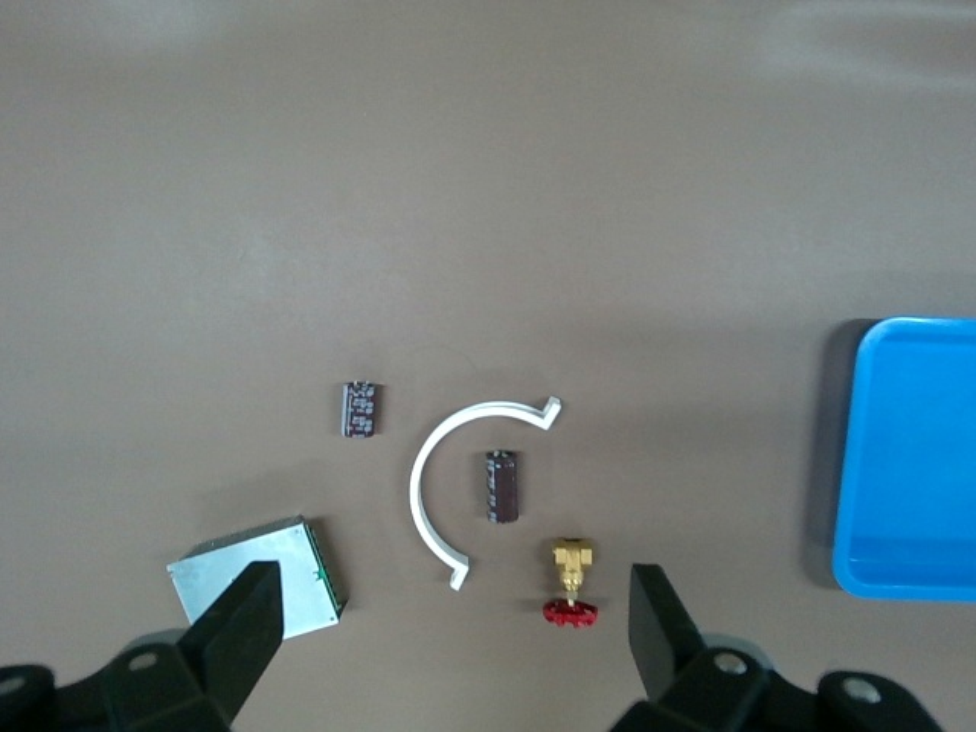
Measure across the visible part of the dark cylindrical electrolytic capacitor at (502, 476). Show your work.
Actual size ≈ 6.6 cm
Edge pixels: (502, 450), (502, 523)
Size in pixels = 523 - 450 = 73 px
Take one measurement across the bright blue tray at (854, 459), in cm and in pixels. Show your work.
Actual size ≈ 26.2 cm
Edge pixels: (904, 317), (904, 598)
Size in pixels = 598 - 317 = 281 px
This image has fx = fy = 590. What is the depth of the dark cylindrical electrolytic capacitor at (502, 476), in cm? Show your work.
Depth = focal length * actual size / size in pixels = 590 * 6.6 / 73 = 53.3 cm
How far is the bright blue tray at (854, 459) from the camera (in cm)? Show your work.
Depth = focal length * actual size / size in pixels = 590 * 26.2 / 281 = 55.0 cm
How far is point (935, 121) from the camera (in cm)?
52.8
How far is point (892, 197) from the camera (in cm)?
53.5
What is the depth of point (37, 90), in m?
0.51
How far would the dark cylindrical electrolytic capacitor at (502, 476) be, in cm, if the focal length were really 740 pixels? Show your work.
Depth = focal length * actual size / size in pixels = 740 * 6.6 / 73 = 66.9 cm
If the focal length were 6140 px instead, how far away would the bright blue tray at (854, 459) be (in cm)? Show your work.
Depth = focal length * actual size / size in pixels = 6140 * 26.2 / 281 = 572.5 cm
